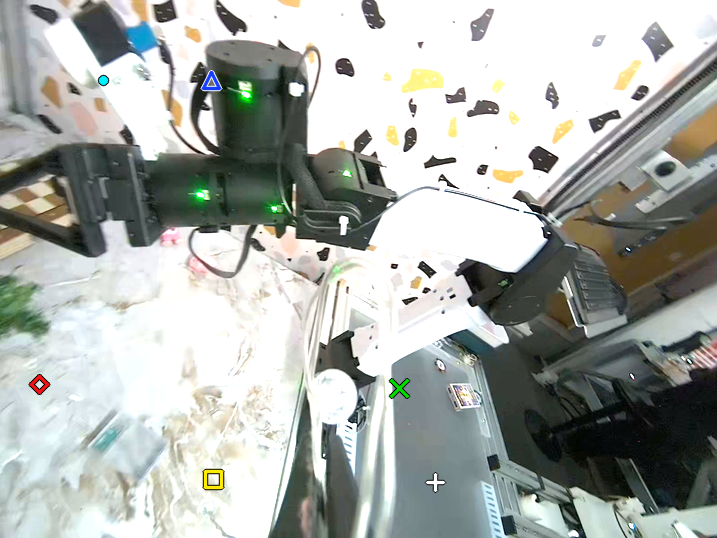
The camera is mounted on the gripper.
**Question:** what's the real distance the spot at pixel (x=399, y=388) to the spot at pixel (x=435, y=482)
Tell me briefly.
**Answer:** They're about 181mm apart.

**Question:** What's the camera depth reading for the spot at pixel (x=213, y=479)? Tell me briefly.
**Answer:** 384mm or so.

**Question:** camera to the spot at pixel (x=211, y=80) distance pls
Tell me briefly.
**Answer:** The depth is 179mm.

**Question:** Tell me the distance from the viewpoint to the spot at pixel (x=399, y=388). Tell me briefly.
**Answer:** About 713mm.

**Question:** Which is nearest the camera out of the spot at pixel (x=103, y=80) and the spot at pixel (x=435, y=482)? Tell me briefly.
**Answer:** The spot at pixel (x=103, y=80) sits closer.

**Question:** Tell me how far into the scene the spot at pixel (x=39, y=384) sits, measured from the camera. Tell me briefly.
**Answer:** Around 329mm.

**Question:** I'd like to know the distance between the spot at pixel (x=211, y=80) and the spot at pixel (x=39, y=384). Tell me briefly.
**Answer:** It comes to 419mm.

